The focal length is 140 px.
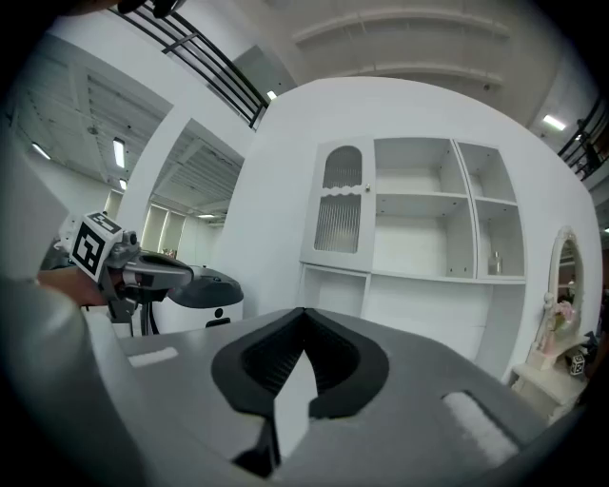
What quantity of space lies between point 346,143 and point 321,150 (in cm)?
13.7

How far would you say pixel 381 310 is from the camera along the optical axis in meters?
0.634

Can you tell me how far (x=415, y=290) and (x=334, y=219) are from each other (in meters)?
0.527

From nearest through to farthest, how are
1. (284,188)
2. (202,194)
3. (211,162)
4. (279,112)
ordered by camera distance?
(284,188) → (279,112) → (211,162) → (202,194)

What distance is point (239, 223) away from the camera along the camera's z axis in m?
1.269

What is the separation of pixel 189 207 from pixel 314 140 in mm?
5624

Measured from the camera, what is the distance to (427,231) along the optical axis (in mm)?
589

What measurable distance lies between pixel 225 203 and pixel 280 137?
2.982 metres

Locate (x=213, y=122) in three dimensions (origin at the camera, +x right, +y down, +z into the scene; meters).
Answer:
(-0.935, -1.227, 1.068)

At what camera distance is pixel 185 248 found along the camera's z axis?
16.405 feet

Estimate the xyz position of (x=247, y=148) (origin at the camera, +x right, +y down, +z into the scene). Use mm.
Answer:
(-693, -1130, 1500)

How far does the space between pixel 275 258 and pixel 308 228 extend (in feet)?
1.511

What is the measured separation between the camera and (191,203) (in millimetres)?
3945

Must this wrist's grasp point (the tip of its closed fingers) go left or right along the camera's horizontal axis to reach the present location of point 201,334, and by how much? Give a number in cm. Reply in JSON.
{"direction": "left", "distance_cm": 4.1}

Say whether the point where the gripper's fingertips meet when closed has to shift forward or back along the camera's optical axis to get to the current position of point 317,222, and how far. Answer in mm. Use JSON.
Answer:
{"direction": "forward", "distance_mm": 502}

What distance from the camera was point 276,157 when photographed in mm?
1205

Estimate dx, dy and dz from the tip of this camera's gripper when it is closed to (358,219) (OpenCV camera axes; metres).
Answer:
(0.208, -0.140, 0.419)

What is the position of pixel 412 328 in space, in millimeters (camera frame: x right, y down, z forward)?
(521, 421, 542)

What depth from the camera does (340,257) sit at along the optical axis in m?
0.531

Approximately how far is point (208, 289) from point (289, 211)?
2.282ft

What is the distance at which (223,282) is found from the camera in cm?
69.1

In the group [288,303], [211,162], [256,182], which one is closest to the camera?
[288,303]

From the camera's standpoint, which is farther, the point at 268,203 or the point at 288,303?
the point at 268,203

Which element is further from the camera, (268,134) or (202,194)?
(202,194)

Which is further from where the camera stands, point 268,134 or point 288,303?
point 268,134

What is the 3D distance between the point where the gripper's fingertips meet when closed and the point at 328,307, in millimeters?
734

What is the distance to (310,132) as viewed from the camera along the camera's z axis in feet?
3.503
